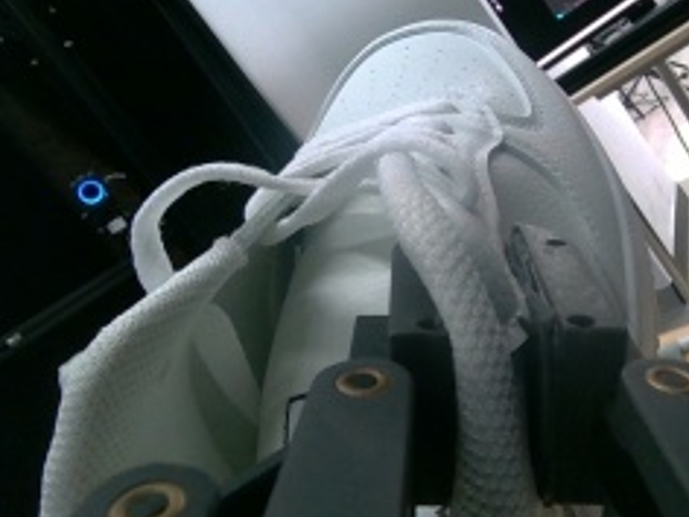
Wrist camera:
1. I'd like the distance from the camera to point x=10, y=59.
1.63 meters.
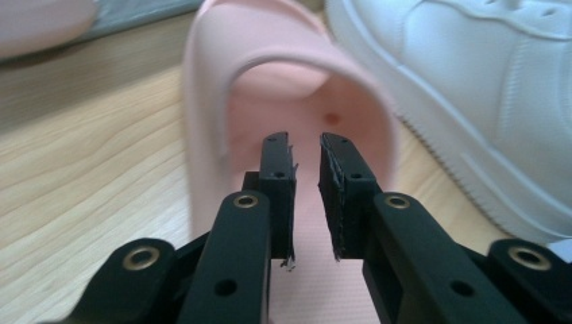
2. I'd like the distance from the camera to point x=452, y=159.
0.20 meters.
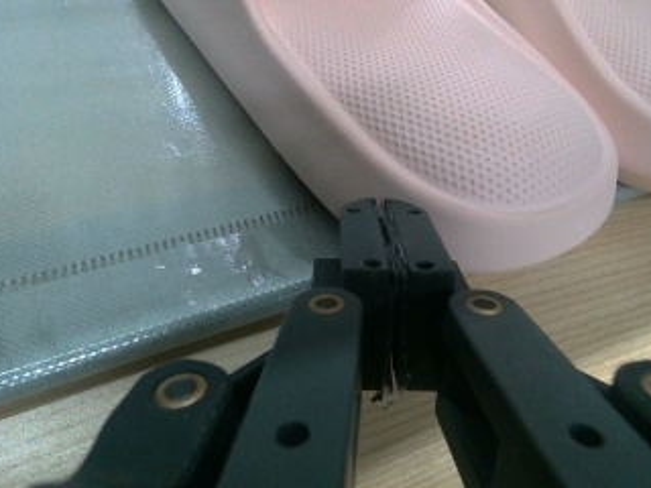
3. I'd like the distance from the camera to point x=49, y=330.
0.11 meters.
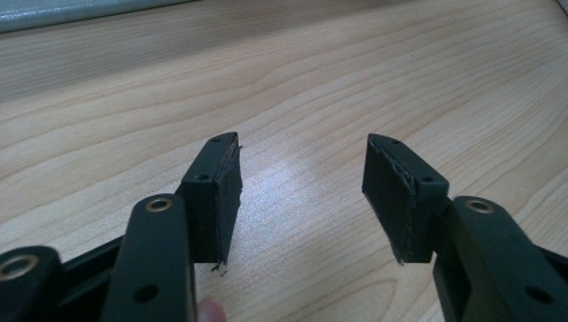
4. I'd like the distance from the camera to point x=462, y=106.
0.19 meters.
